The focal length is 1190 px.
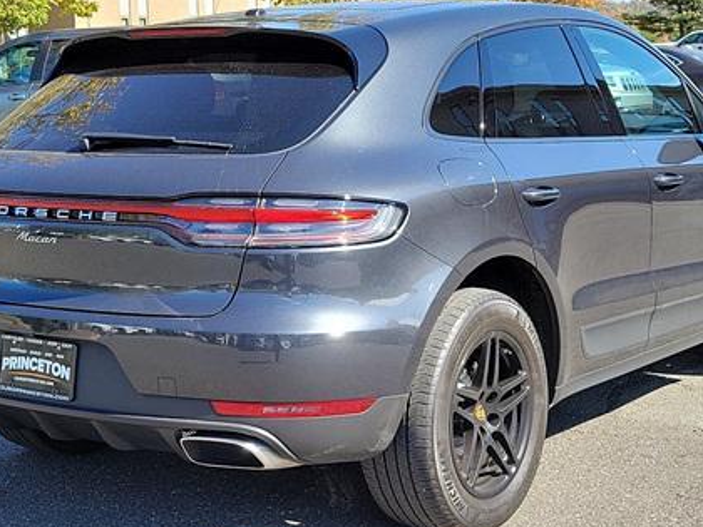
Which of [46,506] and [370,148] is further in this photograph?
[46,506]

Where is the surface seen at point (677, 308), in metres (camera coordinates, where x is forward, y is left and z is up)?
(4.97, -1.35, -0.19)

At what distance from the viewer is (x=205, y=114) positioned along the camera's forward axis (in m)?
3.79

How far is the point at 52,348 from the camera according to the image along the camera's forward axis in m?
3.67

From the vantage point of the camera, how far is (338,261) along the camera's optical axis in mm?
3436

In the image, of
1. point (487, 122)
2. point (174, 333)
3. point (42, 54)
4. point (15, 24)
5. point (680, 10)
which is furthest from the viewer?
point (680, 10)

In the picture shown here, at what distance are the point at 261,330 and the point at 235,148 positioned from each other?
1.92 ft

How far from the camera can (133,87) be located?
4.07 m

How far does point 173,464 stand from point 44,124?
57.7 inches

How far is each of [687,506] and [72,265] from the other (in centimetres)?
225

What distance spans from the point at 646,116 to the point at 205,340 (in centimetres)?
246

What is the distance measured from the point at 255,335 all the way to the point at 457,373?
0.72m

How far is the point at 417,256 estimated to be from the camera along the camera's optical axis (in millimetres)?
3606

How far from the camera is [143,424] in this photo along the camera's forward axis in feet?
11.6

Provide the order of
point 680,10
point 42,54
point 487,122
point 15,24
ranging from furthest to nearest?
point 680,10
point 15,24
point 42,54
point 487,122

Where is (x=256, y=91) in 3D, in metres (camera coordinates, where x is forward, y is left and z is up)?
(3.82, 0.30, 0.55)

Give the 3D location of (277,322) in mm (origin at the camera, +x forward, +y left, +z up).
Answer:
(3394, 211, -166)

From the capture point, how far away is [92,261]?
3624mm

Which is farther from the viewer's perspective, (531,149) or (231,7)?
(231,7)

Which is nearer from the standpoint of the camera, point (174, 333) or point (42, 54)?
point (174, 333)

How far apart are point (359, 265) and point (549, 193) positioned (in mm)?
1010

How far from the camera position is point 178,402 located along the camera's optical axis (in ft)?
11.4

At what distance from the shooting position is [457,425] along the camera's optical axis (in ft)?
12.9
